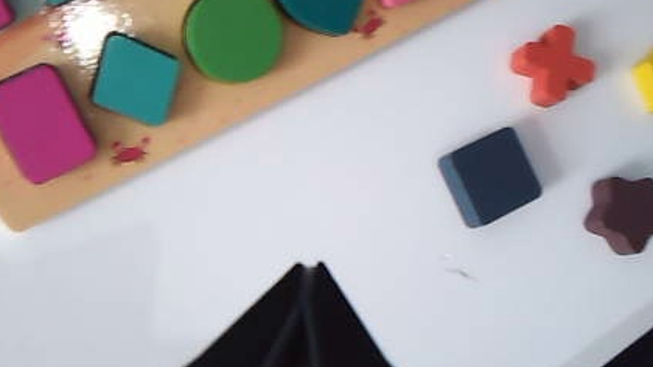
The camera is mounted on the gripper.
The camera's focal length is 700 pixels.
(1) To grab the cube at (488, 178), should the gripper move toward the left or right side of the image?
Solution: Right.
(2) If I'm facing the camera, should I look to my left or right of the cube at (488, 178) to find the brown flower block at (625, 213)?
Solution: Left.
